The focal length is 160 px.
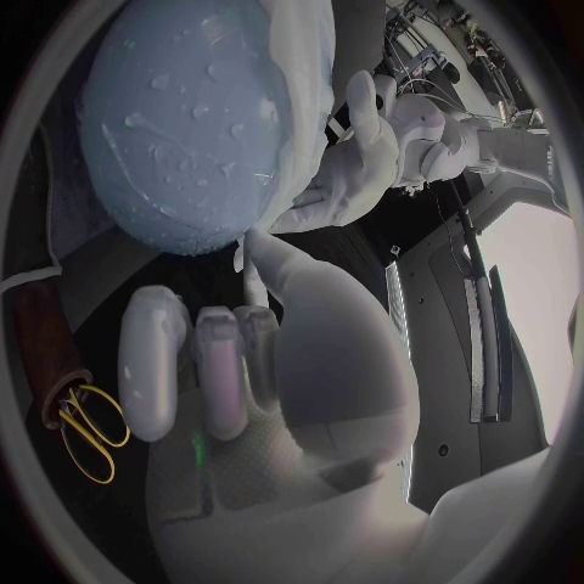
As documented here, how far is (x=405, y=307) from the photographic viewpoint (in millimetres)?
1876

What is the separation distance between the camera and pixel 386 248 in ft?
8.500

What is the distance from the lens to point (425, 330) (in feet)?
4.692

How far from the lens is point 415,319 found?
64.42 inches

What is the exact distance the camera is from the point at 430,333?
1350 mm

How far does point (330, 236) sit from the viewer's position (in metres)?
1.530

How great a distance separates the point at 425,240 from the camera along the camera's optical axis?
216.3 cm

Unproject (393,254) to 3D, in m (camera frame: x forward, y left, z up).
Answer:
(2.582, -1.941, 0.534)

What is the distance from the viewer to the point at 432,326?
1.367m

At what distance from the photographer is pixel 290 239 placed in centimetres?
105.0
